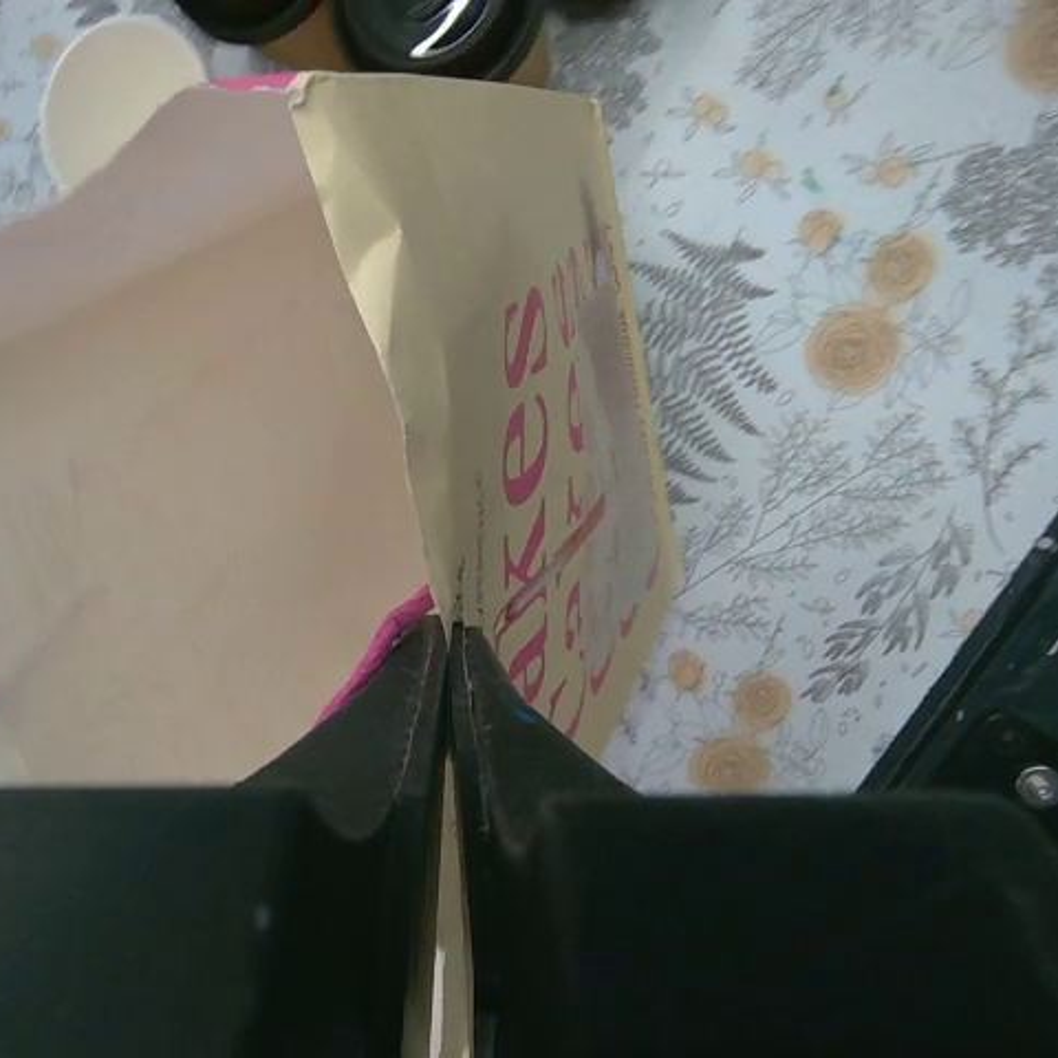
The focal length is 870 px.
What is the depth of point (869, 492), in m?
0.406
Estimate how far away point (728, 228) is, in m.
0.409
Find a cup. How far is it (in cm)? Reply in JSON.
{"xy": [128, 65], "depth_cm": 37.5}
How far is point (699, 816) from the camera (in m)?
0.033
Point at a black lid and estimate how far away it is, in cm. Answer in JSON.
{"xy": [446, 38], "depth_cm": 33.1}
